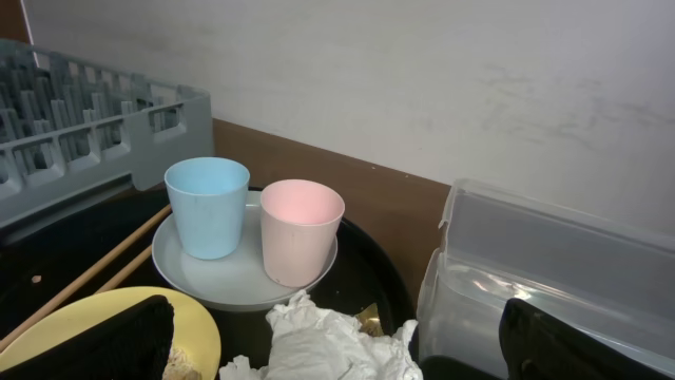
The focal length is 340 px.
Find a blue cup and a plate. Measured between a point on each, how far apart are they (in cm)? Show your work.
Blue cup: pixel (207, 179), depth ≈ 35.3 cm
Plate: pixel (228, 281), depth ≈ 32.9 cm
Gap across the image ≈ 10.2 cm
Depth gap = 35.3 - 32.9 = 2.4 cm
Straight-line distance = sqrt(gap across the image^2 + depth gap^2) = sqrt(10.2^2 + 2.4^2) = 10.5 cm
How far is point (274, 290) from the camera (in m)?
0.326
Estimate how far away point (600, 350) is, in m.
0.064
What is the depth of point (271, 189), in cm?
32.3
